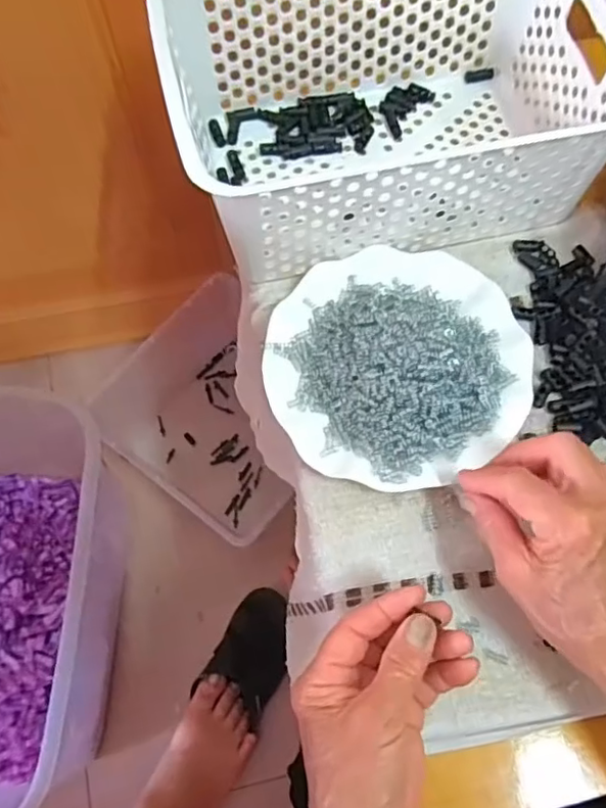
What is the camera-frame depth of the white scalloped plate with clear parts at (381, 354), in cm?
42.6
